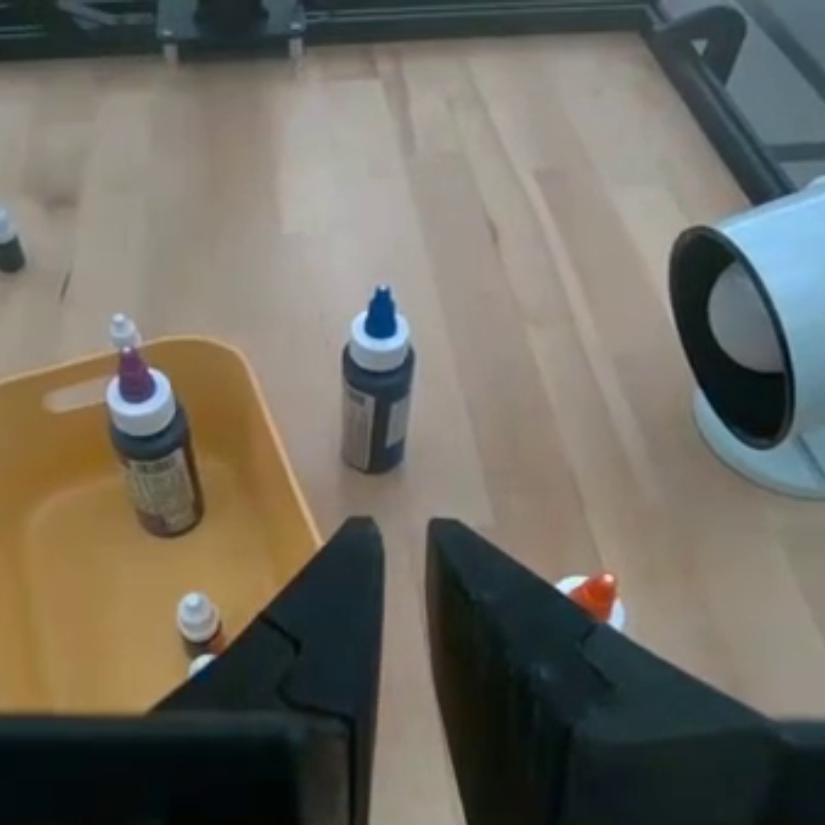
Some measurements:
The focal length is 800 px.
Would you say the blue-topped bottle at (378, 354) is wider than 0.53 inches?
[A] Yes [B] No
A

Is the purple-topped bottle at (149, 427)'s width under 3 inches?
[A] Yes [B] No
A

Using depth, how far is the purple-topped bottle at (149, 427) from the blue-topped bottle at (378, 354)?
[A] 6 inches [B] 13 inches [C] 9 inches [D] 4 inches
D

